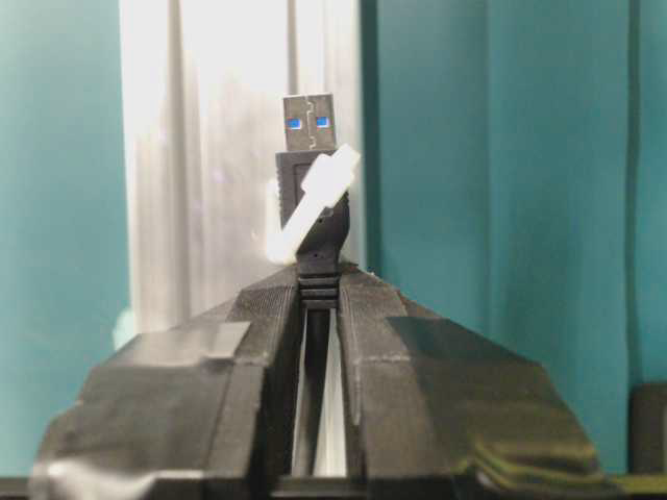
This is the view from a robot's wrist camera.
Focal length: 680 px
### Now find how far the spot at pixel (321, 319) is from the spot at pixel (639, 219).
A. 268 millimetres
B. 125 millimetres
B.

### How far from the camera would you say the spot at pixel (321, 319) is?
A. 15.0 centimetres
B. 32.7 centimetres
A.

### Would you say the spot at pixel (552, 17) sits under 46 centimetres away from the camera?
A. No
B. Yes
B.

